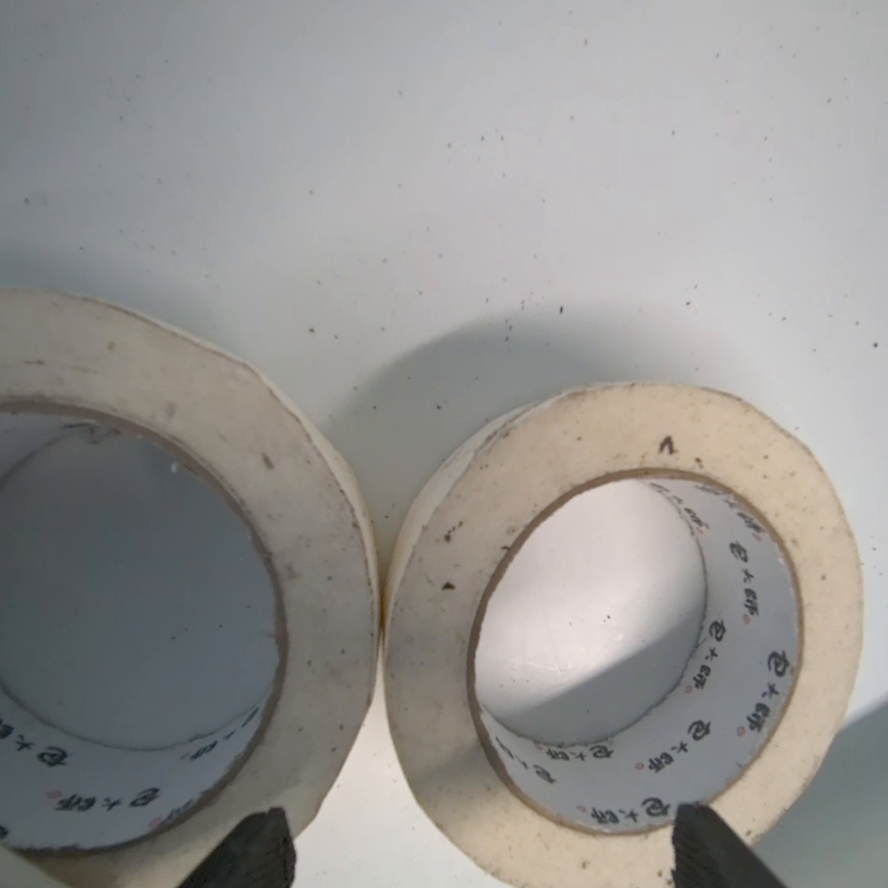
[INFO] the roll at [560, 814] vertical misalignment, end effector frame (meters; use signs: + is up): -0.025
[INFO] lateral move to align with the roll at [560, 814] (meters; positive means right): 0.016
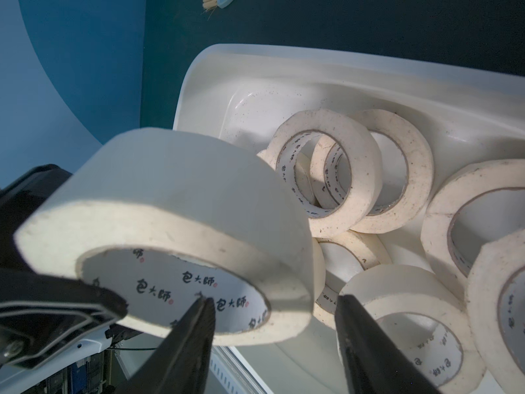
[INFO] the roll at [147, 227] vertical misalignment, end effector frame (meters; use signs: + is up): 0.047
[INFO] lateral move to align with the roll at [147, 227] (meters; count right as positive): -0.039
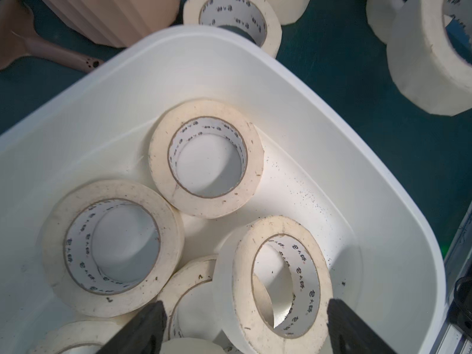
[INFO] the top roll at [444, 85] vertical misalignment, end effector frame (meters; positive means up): 0.083
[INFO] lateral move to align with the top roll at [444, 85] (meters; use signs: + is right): 0.160
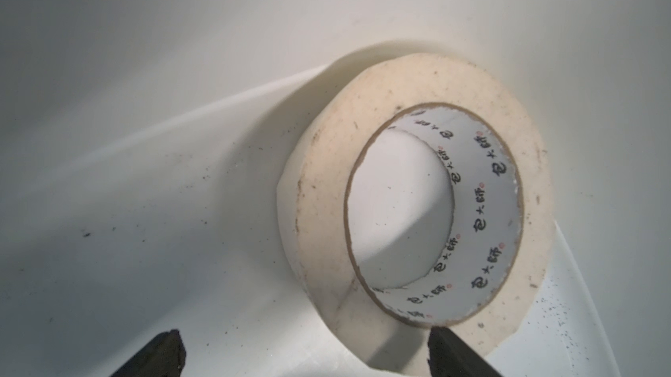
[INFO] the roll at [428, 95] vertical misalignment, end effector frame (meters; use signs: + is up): 0.066
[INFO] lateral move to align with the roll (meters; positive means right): 0.048
